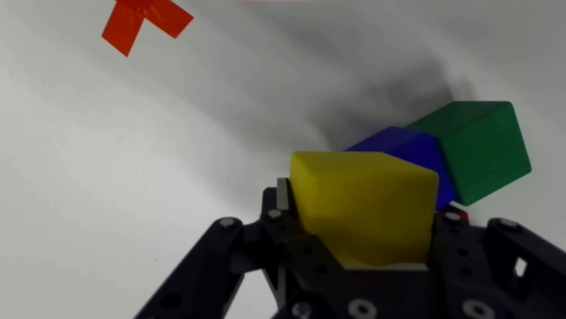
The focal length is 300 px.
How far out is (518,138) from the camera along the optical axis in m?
0.18

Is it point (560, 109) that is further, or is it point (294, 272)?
point (560, 109)

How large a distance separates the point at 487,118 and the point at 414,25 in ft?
0.27

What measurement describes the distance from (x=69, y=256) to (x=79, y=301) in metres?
0.04

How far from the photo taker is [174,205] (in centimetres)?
21.6

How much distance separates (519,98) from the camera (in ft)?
0.77

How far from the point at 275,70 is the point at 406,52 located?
9.5cm

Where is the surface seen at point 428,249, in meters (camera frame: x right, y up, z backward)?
(0.060, -0.036, -0.121)

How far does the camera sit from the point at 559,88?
237mm

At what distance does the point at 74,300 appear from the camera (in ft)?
0.72

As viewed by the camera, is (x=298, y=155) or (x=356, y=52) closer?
(x=298, y=155)

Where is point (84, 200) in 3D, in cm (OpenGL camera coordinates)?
(-13.3, -2.8, -20.7)

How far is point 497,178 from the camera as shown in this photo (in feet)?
0.61

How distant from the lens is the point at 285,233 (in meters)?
0.11

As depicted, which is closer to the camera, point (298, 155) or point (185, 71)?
point (298, 155)

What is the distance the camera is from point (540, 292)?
0.321 ft

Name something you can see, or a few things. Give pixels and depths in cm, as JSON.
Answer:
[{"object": "green block", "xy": [486, 155], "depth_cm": 18.3}]

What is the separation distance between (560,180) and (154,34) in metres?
0.33
